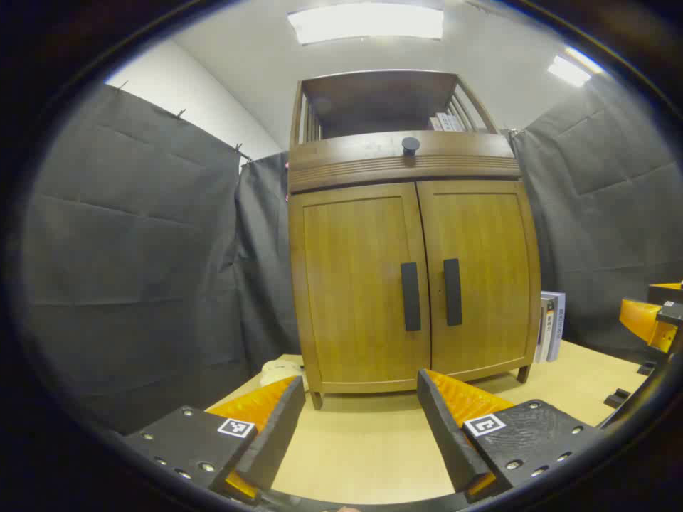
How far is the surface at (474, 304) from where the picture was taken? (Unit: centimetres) 40.6
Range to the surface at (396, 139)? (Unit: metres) 0.486
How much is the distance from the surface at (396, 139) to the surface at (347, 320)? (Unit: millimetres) 506
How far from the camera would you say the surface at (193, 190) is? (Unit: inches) 44.5
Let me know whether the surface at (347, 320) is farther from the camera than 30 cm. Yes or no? Yes.
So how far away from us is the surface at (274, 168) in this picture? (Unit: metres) 1.591
